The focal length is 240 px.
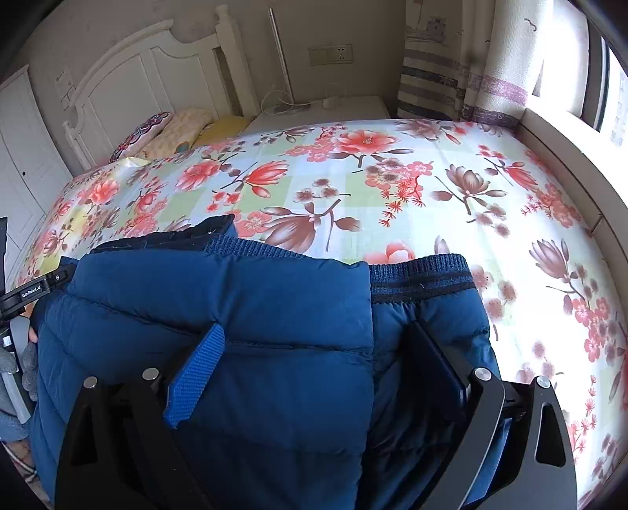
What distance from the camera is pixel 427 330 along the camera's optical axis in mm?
97

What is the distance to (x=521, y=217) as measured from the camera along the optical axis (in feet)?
0.555

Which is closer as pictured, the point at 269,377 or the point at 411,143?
the point at 269,377

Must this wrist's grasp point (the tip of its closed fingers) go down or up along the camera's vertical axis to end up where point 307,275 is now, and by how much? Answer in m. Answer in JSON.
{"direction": "up", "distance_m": 0.028}

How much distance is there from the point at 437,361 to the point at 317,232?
0.140 metres

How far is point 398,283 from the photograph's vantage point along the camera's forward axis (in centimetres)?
12.8

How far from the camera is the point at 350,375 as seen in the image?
10.2 centimetres

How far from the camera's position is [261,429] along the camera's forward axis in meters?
0.087

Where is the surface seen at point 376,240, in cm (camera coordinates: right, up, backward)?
(4.7, 1.5, -18.1)

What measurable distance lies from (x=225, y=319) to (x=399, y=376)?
0.092 m

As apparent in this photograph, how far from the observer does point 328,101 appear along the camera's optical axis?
72.7 cm

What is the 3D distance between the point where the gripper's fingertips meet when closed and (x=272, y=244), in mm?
91

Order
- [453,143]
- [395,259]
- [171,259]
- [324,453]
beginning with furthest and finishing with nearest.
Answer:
1. [453,143]
2. [395,259]
3. [171,259]
4. [324,453]

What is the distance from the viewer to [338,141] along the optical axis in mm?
288

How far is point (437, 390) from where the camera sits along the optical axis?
0.077 m

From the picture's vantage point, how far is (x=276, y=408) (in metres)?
0.093

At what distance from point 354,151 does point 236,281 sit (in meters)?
0.219

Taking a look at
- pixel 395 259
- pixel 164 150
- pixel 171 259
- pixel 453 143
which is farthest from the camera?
pixel 164 150

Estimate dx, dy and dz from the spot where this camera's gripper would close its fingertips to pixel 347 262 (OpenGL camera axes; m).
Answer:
(0.021, 0.034, -0.044)

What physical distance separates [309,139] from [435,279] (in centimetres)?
26.3

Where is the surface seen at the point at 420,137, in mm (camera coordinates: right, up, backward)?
(140, 165, -274)

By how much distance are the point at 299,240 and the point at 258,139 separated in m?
0.232

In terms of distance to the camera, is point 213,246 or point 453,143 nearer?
point 213,246

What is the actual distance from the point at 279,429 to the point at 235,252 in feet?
0.323

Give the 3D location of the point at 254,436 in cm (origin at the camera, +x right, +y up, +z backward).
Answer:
(-2.8, -8.0, -8.6)

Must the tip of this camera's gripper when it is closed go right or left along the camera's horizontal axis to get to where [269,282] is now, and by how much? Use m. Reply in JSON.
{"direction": "left", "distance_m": 0.025}

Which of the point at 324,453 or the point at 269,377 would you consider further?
the point at 269,377
